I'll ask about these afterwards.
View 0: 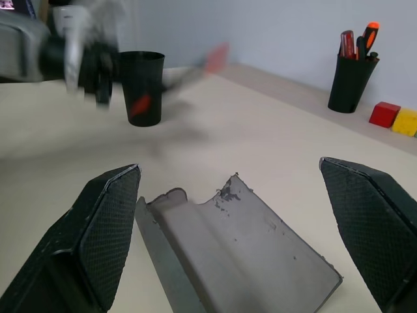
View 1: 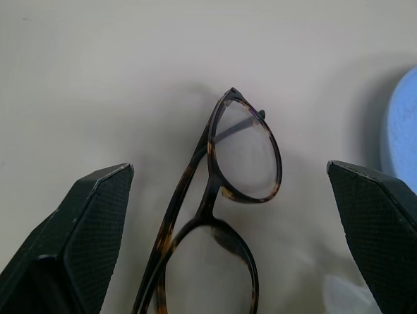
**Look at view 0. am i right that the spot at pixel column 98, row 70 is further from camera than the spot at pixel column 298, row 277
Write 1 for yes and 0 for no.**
1

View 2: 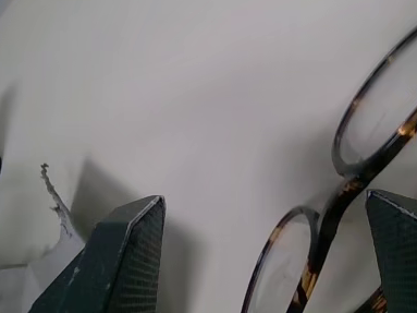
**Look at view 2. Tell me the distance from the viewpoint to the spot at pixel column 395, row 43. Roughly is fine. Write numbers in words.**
thirteen centimetres

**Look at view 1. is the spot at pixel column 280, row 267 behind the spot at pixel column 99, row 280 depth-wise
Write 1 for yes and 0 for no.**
1

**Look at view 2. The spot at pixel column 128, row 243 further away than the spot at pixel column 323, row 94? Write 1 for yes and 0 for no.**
0

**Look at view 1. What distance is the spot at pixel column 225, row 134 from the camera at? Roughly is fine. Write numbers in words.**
fifteen centimetres

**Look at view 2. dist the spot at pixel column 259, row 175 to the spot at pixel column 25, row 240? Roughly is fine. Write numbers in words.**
twenty-five centimetres

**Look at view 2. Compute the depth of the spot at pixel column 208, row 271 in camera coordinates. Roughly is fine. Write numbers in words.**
seventeen centimetres

